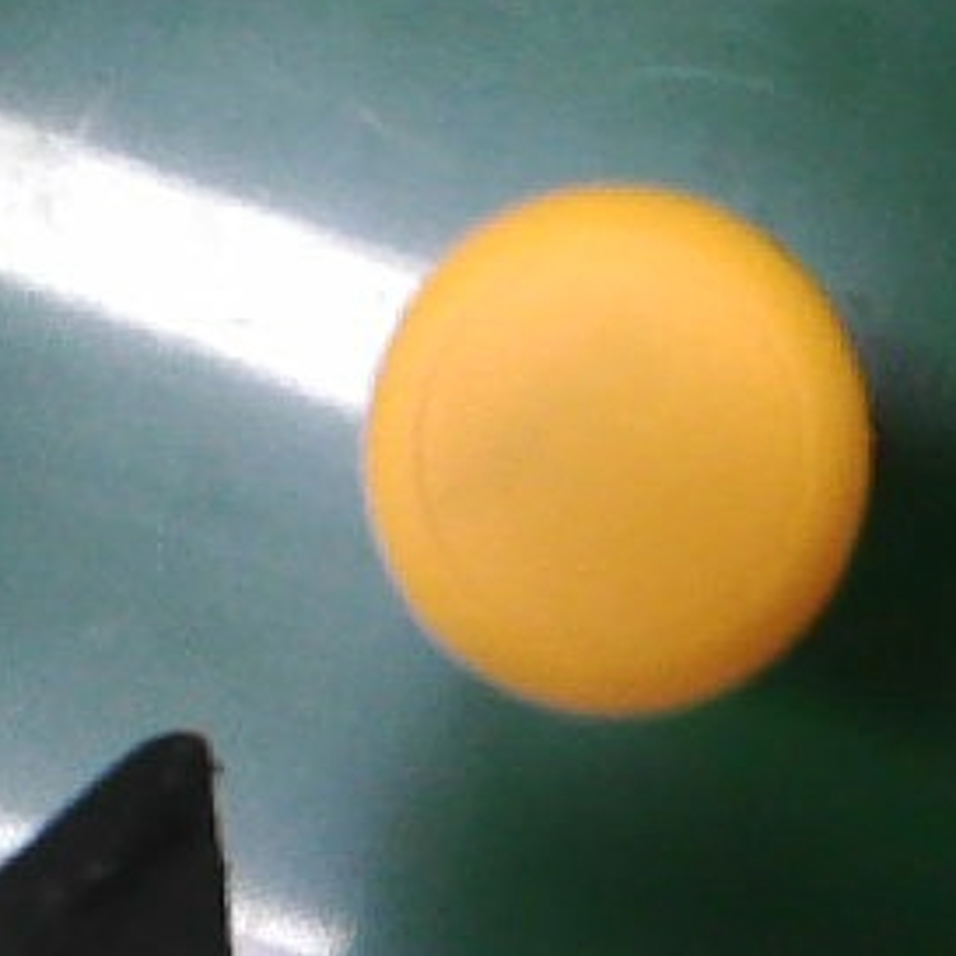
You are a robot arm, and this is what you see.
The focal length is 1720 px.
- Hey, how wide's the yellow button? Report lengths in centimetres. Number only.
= 3.8
